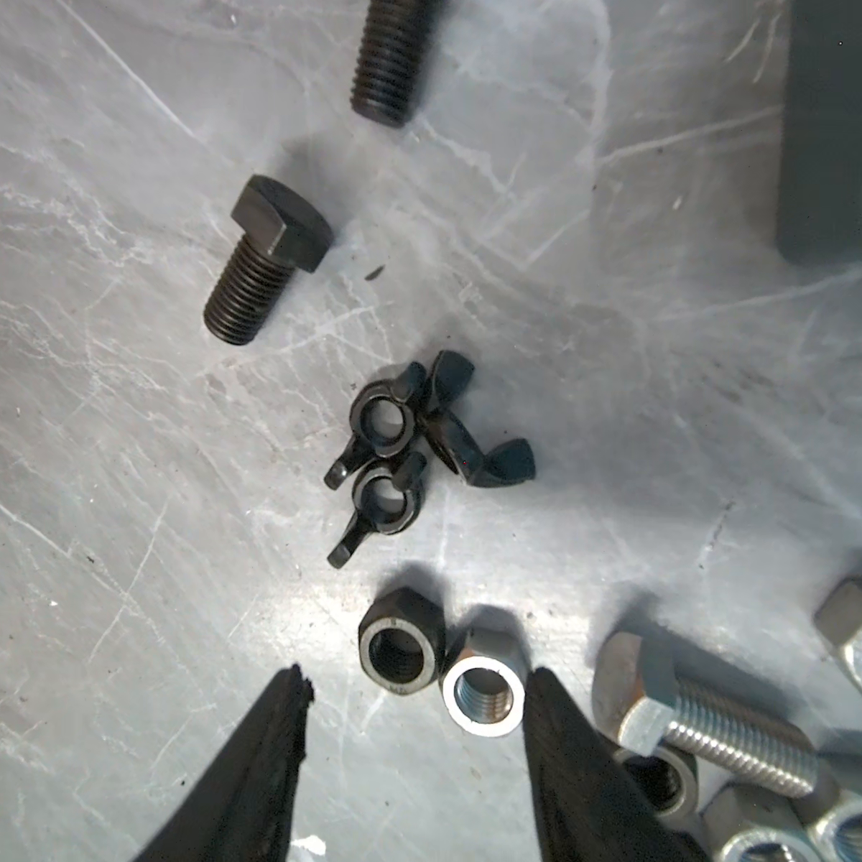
Would a leftward swipe starting at the nuts at (483, 690), as seen by the camera, head toward the screws at (269, 261)? -> yes
If the nuts at (483, 690) started tipping sideways toward the screws at (269, 261), which side of the nuts at (483, 690), left or right as the camera sees it, would need a brace? -> left
